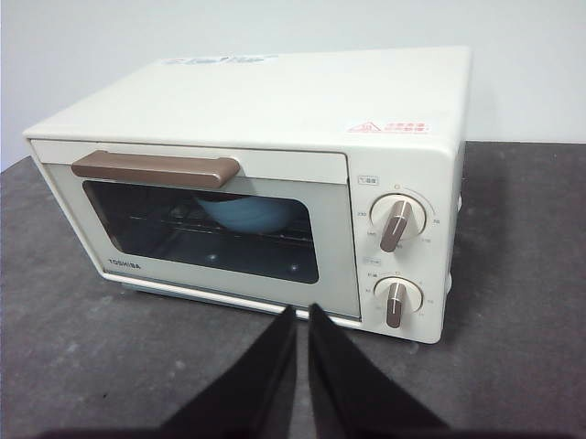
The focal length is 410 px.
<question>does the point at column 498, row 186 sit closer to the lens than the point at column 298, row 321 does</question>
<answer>no</answer>
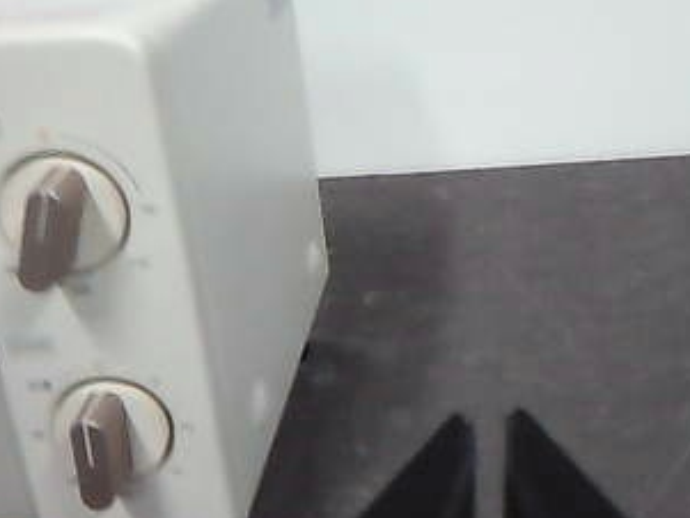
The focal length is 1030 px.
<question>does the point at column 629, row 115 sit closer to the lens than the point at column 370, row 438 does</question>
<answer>no</answer>
